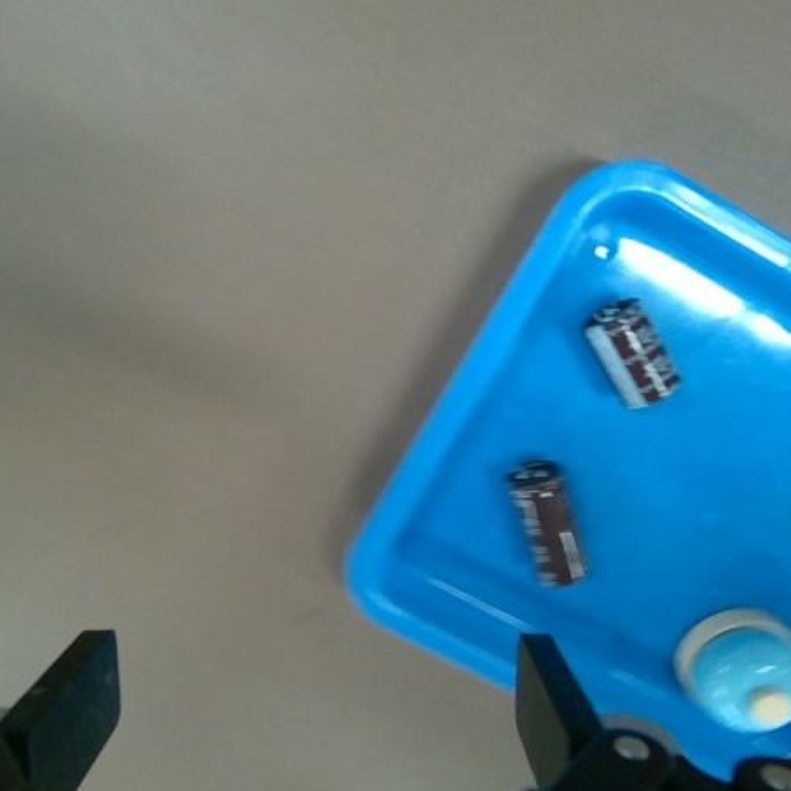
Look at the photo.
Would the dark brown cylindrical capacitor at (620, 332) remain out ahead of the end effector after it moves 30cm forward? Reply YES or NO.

NO

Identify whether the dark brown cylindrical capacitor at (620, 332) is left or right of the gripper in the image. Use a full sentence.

To grasp the dark brown cylindrical capacitor at (620, 332), the jaws have to slide right.

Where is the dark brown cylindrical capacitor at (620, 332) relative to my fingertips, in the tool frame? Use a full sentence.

In the end effector's own frame, reaching the dark brown cylindrical capacitor at (620, 332) takes a move of 13.0cm to the right, 8.7cm up and 15.4cm forward.

